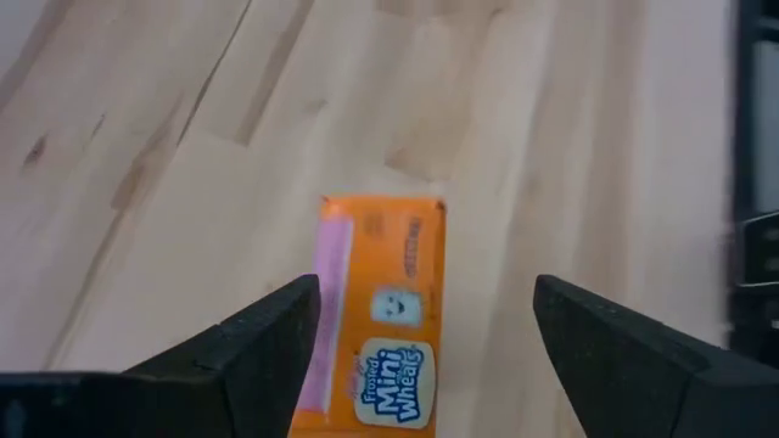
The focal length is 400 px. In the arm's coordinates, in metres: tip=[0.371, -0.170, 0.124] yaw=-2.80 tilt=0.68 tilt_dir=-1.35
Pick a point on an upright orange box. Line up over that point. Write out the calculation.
Upright orange box: pixel (380, 323)
Going straight down, the gripper lands at: (429, 291)
Error right in the image ≈ -0.013 m
Error up in the image ≈ -0.008 m
Image right, in the arm's axes = (cos(yaw), sin(yaw)) = (cos(-2.80), sin(-2.80)) = (-0.942, -0.335)
Image up, in the arm's axes = (-sin(yaw), cos(yaw)) = (0.335, -0.942)
Move = error right × image right + error up × image up = -0.013 × (-0.942, -0.335) + (-0.008) × (0.335, -0.942) = (0.010, 0.012) m
New position = tip + move = (0.371, -0.170) + (0.010, 0.012) = (0.381, -0.158) m
Length of the move = √(0.010² + 0.012²) = 0.016 m
Lined up already (within 0.02 m)? 0.016 < 0.02, so yes
